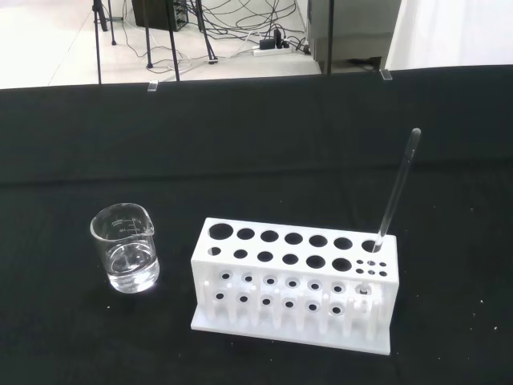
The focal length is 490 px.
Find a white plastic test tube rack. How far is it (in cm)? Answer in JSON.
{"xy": [294, 284], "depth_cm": 54.8}
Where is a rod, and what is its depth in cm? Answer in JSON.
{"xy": [414, 139], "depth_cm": 45.6}
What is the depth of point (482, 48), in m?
1.299
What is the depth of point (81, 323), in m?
0.594
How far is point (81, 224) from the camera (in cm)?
72.5
